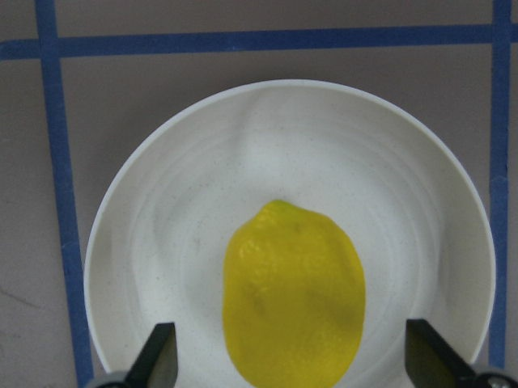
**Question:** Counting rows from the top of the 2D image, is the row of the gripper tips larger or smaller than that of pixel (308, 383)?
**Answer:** The row number is smaller for the gripper tips.

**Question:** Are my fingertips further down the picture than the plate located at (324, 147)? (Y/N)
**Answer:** Y.

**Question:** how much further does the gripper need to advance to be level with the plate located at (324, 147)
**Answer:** Moving straight along its axis, the tool tip reaches the level of the plate located at (324, 147) after 4.2 centimetres.

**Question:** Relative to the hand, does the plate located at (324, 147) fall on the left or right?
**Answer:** With respect to the fingers, the plate located at (324, 147) is located on the right.

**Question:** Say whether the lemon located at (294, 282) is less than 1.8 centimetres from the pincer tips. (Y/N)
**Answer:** N.

